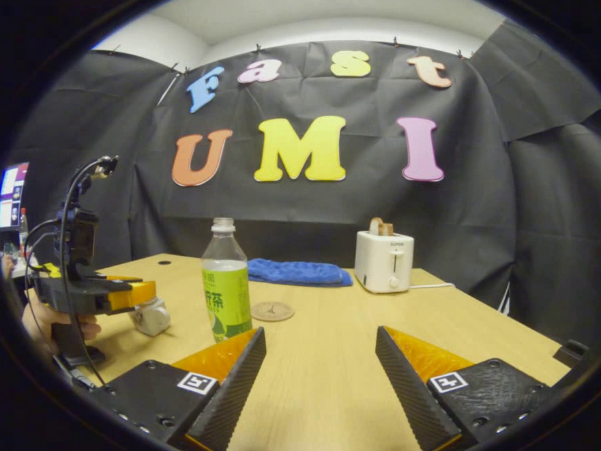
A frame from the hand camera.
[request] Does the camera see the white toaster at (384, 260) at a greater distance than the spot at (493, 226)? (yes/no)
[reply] No.
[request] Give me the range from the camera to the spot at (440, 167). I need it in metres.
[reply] 0.656
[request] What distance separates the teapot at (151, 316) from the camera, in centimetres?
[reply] 25.3
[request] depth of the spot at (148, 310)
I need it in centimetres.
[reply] 25.0
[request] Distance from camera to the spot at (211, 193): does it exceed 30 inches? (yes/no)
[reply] Yes.
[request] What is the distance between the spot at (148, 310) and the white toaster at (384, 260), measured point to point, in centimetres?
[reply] 51.3
